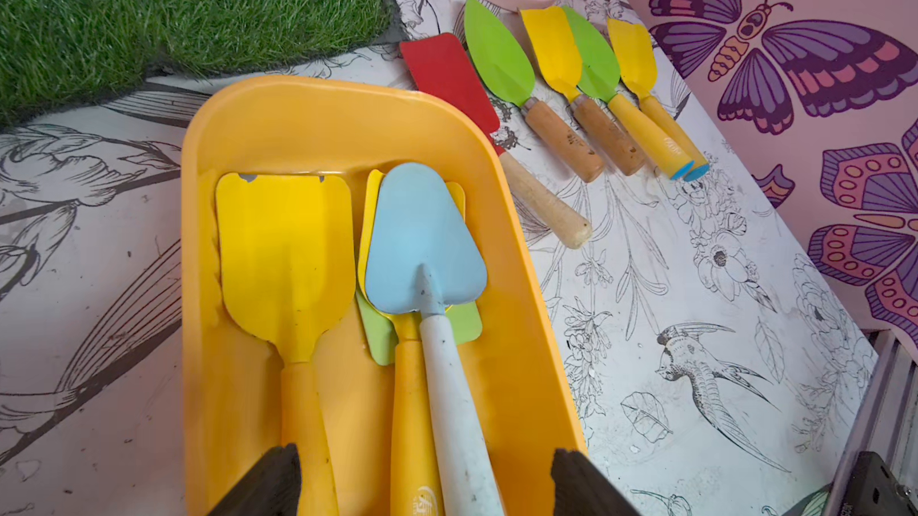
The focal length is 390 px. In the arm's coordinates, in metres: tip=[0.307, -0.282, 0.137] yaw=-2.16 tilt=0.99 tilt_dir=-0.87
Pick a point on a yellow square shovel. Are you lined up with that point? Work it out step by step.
Yellow square shovel: pixel (283, 256)
Spot straight below the gripper: (338, 464)
Error right in the image ~ -0.042 m
Error up in the image ~ 0.091 m
Image right, in the arm's axes = (cos(yaw), sin(yaw)) = (cos(-2.16), sin(-2.16)) = (-0.556, -0.831)
Image up, in the arm's axes = (-sin(yaw), cos(yaw)) = (0.831, -0.556)
Move = error right * image right + error up * image up = -0.042 * (-0.556, -0.831) + 0.091 * (0.831, -0.556) = (0.099, -0.016) m
Target = tip + move = (0.307, -0.282) + (0.099, -0.016) = (0.406, -0.298) m
Distance to move = sqrt(0.099**2 + (-0.016)**2) = 0.100 m
Lined up (within 0.02 m)? 0.100 >= 0.02, so no
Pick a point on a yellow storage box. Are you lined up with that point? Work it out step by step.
Yellow storage box: pixel (313, 95)
Spot straight below the gripper: (338, 464)
Error right in the image ~ -0.040 m
Error up in the image ~ 0.162 m
Image right, in the arm's axes = (cos(yaw), sin(yaw)) = (cos(-2.16), sin(-2.16)) = (-0.556, -0.831)
Image up, in the arm's axes = (-sin(yaw), cos(yaw)) = (0.831, -0.556)
Move = error right * image right + error up * image up = -0.040 * (-0.556, -0.831) + 0.162 * (0.831, -0.556) = (0.157, -0.057) m
Target = tip + move = (0.307, -0.282) + (0.157, -0.057) = (0.464, -0.339) m
Distance to move = sqrt(0.157**2 + (-0.057)**2) = 0.167 m
Lined up (within 0.02 m)? 0.167 >= 0.02, so no
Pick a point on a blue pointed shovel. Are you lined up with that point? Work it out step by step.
Blue pointed shovel: pixel (424, 250)
Spot straight below the gripper: (338, 464)
Error right in the image ~ 0.036 m
Error up in the image ~ 0.107 m
Image right, in the arm's axes = (cos(yaw), sin(yaw)) = (cos(-2.16), sin(-2.16)) = (-0.556, -0.831)
Image up, in the arm's axes = (-sin(yaw), cos(yaw)) = (0.831, -0.556)
Move = error right * image right + error up * image up = 0.036 * (-0.556, -0.831) + 0.107 * (0.831, -0.556) = (0.069, -0.089) m
Target = tip + move = (0.307, -0.282) + (0.069, -0.089) = (0.376, -0.371) m
Distance to move = sqrt(0.069**2 + (-0.089)**2) = 0.113 m
Lined up (within 0.02 m)? 0.113 >= 0.02, so no
